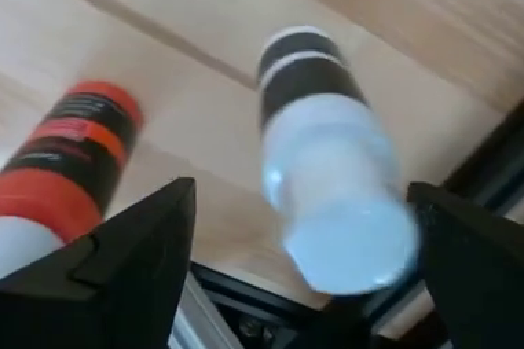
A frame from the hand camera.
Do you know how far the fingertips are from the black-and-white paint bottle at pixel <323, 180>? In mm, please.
approx 16 millimetres

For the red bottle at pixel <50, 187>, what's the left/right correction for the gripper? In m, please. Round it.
0.07 metres to the left, more or less.

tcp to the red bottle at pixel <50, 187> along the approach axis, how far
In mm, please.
Estimated 11 millimetres.

